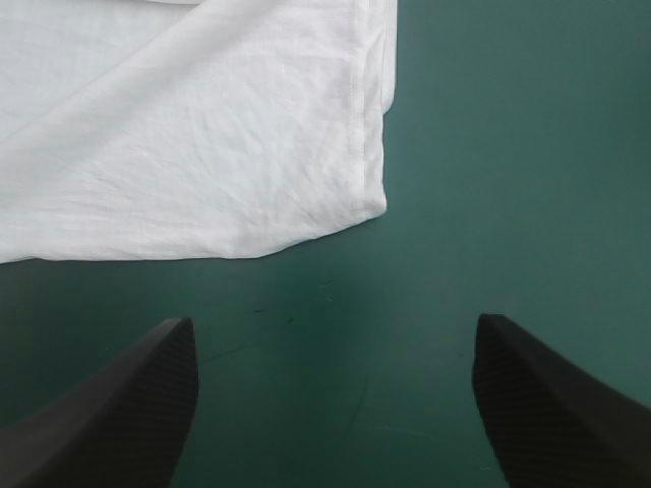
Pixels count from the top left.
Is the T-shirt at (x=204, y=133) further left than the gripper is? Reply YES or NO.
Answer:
YES
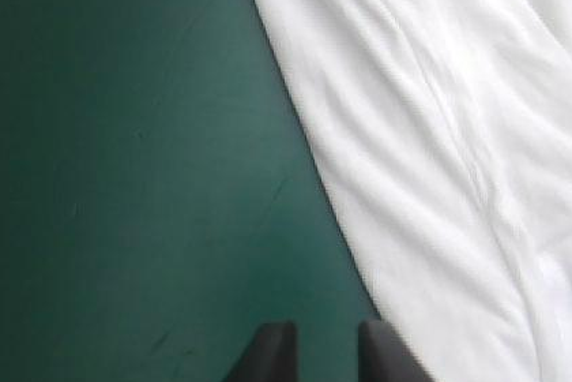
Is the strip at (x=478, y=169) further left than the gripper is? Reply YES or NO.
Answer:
NO
